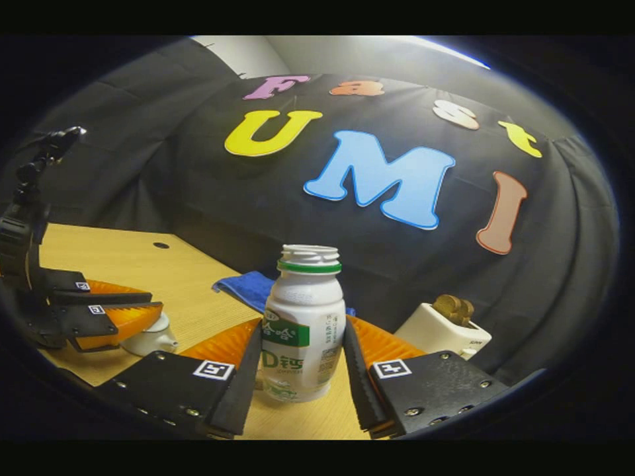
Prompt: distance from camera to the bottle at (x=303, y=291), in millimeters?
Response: 117 mm

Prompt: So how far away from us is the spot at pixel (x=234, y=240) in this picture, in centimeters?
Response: 66 cm

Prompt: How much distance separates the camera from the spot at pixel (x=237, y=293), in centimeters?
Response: 44 cm

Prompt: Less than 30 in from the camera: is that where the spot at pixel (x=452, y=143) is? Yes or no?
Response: Yes

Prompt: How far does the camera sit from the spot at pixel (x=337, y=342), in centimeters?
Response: 12 cm

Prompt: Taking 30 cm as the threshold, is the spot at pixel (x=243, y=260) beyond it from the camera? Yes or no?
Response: Yes

